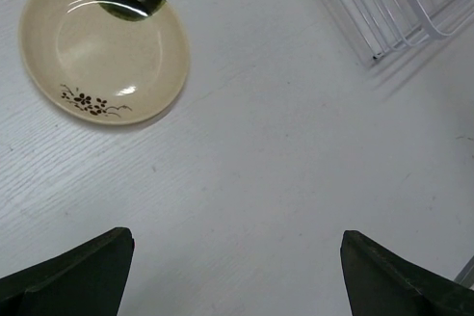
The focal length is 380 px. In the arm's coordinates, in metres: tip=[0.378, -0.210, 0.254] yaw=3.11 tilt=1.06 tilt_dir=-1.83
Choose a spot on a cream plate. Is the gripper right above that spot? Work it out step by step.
Cream plate: pixel (104, 46)
Spot straight below the gripper: (152, 241)
Error right in the image ≈ -0.054 m
Error up in the image ≈ 0.189 m
Image right, in the arm's axes = (cos(yaw), sin(yaw)) = (cos(3.11), sin(3.11)) = (-1.000, 0.032)
Image up, in the arm's axes = (-sin(yaw), cos(yaw)) = (-0.032, -1.000)
Move = error right · image right + error up · image up = -0.054 · (-1.000, 0.032) + 0.189 · (-0.032, -1.000) = (0.048, -0.191) m
Target = tip + move = (0.378, -0.210) + (0.048, -0.191) = (0.426, -0.401) m
Distance to move = √(0.048² + (-0.191)²) = 0.197 m
Lined up (within 0.02 m)? 0.197 ≥ 0.02, so no
